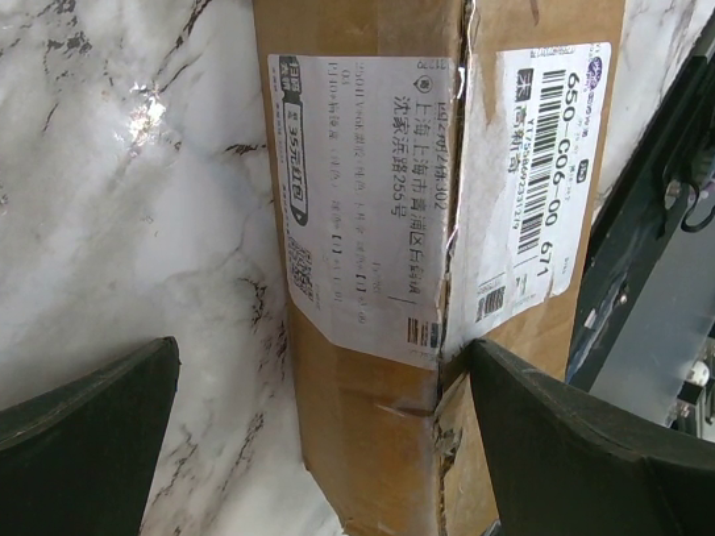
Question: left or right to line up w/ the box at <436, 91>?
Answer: Right!

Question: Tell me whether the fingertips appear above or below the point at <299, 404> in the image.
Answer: The fingertips appear above the point at <299, 404> in the image.

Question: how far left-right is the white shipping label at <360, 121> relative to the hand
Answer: That's 11 millimetres right.

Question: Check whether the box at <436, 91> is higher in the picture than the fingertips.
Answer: Yes.

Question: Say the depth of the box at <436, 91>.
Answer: 104 millimetres, roughly.

